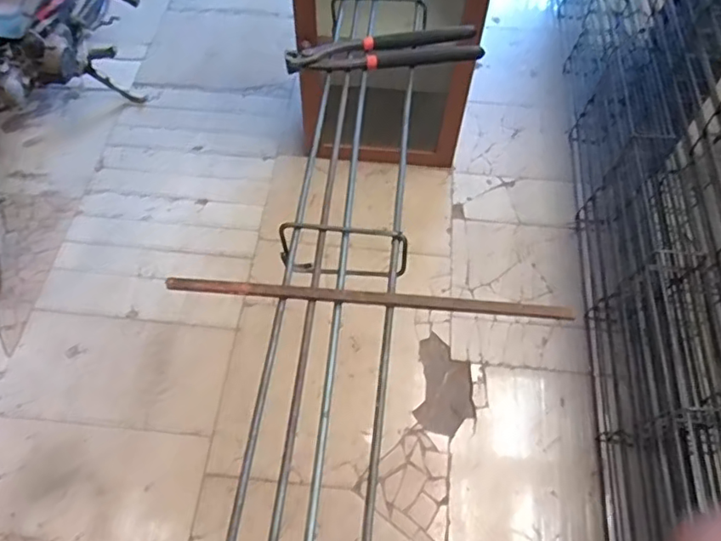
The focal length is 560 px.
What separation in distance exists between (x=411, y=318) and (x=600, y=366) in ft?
1.756

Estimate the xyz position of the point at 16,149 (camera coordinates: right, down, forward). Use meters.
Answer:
(-1.272, -0.448, 2.066)

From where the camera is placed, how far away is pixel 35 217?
1.843 metres

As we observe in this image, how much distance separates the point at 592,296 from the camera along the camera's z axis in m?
1.610

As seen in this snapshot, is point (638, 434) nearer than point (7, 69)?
Yes

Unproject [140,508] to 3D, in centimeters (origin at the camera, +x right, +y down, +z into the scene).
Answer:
(-54.2, 58.6, 137.9)

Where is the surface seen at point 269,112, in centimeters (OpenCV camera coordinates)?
(-34.2, -59.5, 210.9)

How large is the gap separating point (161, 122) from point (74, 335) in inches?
35.92

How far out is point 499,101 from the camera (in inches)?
82.86

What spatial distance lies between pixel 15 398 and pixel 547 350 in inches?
57.93

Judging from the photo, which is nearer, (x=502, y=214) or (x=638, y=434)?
(x=638, y=434)

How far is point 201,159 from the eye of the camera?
6.639ft

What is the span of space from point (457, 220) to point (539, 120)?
58.4 centimetres

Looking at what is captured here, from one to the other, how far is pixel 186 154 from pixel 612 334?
60.68 inches

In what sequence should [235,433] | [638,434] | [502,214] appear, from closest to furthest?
[638,434], [235,433], [502,214]

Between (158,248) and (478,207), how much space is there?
1.058 m

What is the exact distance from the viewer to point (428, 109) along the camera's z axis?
1.794 m

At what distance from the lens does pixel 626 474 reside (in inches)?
51.53

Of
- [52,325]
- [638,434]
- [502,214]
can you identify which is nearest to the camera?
[638,434]

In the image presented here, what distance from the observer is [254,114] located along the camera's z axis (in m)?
2.122

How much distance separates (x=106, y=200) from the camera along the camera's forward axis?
1896mm

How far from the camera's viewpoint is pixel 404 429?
1.468 metres

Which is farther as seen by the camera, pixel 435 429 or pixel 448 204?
pixel 448 204
